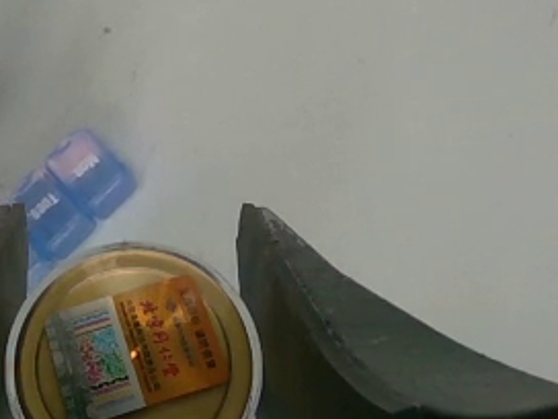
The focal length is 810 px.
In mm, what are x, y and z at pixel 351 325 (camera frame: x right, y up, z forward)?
(8, -13, 93)

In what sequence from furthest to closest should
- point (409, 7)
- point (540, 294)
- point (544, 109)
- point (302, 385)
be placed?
1. point (409, 7)
2. point (544, 109)
3. point (540, 294)
4. point (302, 385)

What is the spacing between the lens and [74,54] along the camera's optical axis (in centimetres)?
43.2

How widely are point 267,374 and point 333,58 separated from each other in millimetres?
303

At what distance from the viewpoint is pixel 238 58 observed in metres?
0.41

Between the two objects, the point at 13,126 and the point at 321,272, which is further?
the point at 13,126

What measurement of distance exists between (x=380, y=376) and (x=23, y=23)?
418mm

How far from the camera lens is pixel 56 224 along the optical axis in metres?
0.38

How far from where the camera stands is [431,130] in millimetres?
387

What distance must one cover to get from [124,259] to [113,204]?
10.61 inches

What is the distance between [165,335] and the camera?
119 millimetres

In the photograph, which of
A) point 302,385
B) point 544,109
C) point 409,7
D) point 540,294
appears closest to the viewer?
point 302,385

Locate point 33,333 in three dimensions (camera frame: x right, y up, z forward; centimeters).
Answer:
(-3.6, -1.9, 11.7)

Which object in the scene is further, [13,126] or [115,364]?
[13,126]

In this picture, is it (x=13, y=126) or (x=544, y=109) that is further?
(x=13, y=126)

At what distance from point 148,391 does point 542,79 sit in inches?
12.50

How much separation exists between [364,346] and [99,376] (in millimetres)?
45

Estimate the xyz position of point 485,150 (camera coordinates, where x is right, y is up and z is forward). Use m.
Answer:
(0.091, 0.027, 0.381)

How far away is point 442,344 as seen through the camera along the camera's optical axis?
0.295ft

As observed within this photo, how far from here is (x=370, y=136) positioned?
0.39 m

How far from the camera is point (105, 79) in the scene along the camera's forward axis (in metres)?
0.42

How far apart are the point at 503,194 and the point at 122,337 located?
283 mm

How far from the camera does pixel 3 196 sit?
0.41 meters
